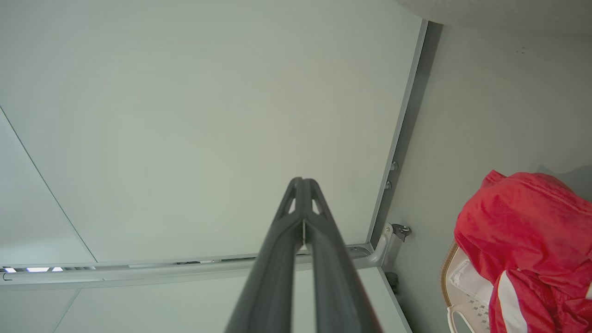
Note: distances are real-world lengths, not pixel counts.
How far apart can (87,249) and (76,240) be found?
6.4 cm

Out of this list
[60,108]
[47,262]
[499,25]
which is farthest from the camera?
[47,262]

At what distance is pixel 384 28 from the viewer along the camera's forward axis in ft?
2.014

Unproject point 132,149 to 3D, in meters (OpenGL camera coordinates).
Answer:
(-0.521, 0.107, -0.700)

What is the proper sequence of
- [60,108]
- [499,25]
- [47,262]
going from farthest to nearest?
[47,262]
[60,108]
[499,25]

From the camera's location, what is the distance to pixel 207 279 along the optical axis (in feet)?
3.101

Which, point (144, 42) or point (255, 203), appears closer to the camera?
point (144, 42)

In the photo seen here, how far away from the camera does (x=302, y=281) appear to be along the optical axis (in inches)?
33.90

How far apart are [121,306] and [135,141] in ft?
2.071

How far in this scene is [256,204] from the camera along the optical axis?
897 mm

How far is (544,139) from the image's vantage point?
41.3 cm

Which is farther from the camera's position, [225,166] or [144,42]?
[225,166]

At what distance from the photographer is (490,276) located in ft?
1.384

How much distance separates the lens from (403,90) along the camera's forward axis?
71.4 centimetres

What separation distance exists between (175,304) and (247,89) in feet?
2.708

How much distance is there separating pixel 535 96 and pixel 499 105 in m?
0.079

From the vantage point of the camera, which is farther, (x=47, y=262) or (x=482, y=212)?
(x=47, y=262)

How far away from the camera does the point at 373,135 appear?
795 millimetres

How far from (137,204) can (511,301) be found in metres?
1.052

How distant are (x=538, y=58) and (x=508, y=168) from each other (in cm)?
22.4

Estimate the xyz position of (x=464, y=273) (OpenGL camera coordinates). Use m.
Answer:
(0.351, -0.189, -0.468)

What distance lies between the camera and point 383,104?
0.735 m

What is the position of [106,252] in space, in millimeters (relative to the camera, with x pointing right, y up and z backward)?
(-812, -292, -929)
